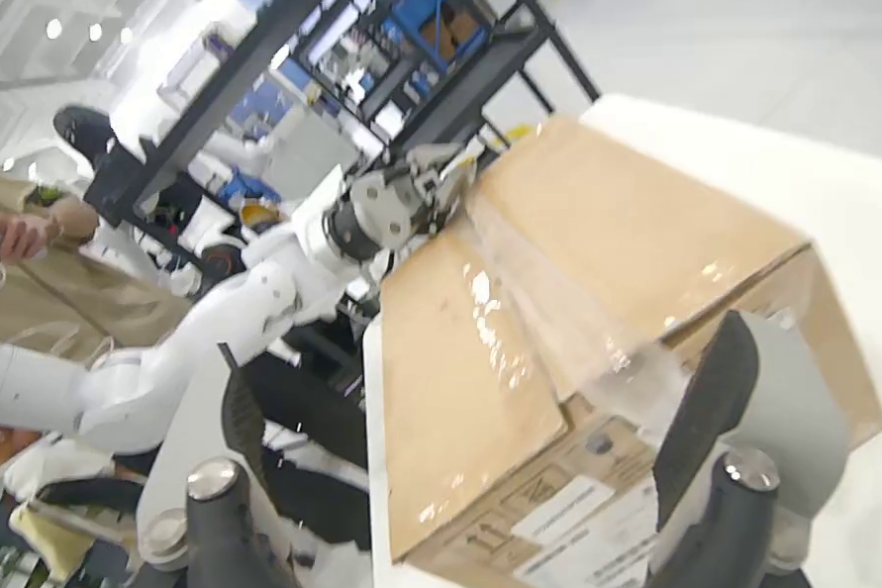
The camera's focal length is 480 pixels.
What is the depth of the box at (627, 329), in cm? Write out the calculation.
Real size ~ 23.4 cm
Edges: (388, 474), (793, 229)
Apparent size = sqrt((793 - 388)**2 + (474 - 229)**2) = 473 px
Distance = focal length * real size / apparent size = 480 * 23.4 / 473 = 23.7 cm
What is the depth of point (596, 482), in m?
0.23
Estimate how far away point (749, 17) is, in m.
1.70
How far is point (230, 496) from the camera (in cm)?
7.2
